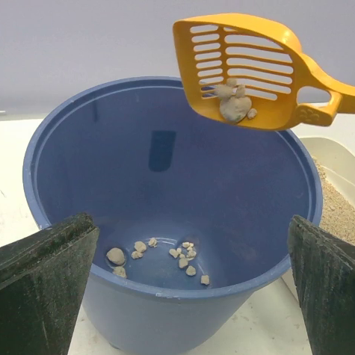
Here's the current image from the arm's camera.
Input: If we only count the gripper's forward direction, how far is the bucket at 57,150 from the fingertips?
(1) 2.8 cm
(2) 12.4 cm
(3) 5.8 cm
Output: (2) 12.4 cm
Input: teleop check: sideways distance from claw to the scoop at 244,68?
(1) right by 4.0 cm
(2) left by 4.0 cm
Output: (1) right by 4.0 cm
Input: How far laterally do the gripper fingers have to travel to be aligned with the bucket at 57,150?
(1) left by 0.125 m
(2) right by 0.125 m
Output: (1) left by 0.125 m
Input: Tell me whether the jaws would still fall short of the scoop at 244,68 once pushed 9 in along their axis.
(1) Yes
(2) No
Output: (2) No
